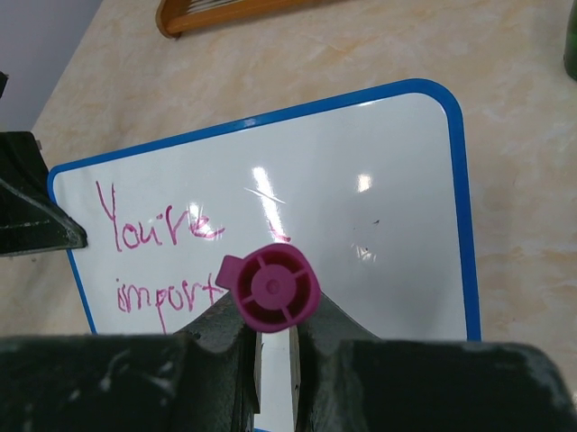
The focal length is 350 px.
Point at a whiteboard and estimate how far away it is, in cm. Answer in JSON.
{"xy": [353, 177], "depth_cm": 17.4}
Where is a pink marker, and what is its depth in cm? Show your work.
Pixel: (273, 283)
Opposite edges: (234, 300), (312, 270)
Apparent size = sqrt((312 - 234)**2 + (300 - 270)**2) = 84 px
True size ~ 1.7 cm
Depth = focal length * true size / apparent size = 350 * 1.7 / 84 = 7.1 cm
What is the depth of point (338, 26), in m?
0.389
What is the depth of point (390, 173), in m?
0.165
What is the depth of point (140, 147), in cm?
22.9
